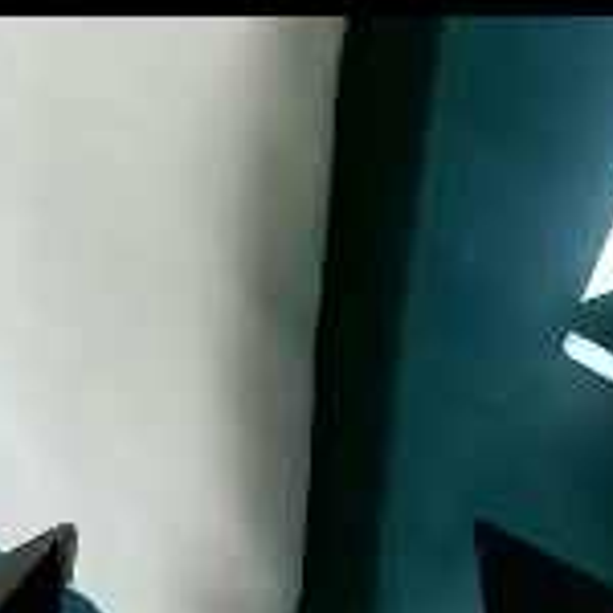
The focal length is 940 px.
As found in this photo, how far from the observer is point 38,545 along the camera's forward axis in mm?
150

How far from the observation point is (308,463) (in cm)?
19.4

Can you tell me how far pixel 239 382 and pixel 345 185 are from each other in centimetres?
4.3

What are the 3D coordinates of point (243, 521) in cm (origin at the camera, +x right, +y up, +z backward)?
(-1.3, -4.6, -19.6)

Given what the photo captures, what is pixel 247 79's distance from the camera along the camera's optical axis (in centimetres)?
16.1

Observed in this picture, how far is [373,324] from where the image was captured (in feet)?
0.591

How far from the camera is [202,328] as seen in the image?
18.5 centimetres

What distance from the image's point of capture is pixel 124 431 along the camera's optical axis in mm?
211

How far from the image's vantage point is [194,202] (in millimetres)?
177

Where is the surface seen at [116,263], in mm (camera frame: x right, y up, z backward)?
(-40, 9, -196)

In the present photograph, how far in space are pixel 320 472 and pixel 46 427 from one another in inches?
3.06

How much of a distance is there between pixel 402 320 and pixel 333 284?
0.017 m

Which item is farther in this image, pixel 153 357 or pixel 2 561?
pixel 153 357

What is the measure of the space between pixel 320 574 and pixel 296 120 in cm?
10.2

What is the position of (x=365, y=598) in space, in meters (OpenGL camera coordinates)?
(0.013, -0.064, -0.200)

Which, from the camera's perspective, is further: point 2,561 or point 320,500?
point 320,500

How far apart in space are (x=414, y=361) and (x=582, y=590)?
56 mm

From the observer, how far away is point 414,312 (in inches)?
6.82

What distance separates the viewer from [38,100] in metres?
0.199
